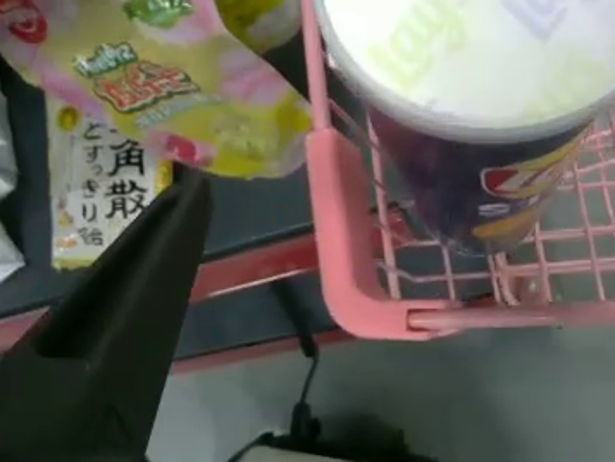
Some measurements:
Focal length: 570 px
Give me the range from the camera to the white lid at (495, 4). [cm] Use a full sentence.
Seen from the camera, the white lid at (495, 4) lies at a depth of 9.1 cm.
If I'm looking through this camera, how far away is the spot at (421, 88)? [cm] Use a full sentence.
The spot at (421, 88) is at a depth of 9.2 cm.
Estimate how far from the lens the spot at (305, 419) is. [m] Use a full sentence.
The camera is separated from the spot at (305, 419) by 0.853 m.
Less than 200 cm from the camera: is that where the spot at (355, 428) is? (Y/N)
Y.
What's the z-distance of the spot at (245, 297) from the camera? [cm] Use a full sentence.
The spot at (245, 297) has a depth from the camera of 94.2 cm.
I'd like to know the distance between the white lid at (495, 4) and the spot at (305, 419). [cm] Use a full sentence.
As the crow flies, the white lid at (495, 4) to the spot at (305, 419) is 82.7 cm.
